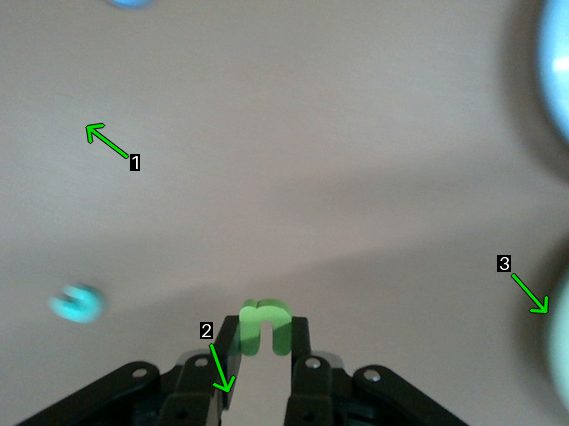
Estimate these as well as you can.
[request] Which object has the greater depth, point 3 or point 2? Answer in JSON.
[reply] {"answer": "point 3"}
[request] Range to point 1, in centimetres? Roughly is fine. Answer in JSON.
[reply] {"answer_cm": 24}
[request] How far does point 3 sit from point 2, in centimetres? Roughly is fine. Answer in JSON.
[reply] {"answer_cm": 27}
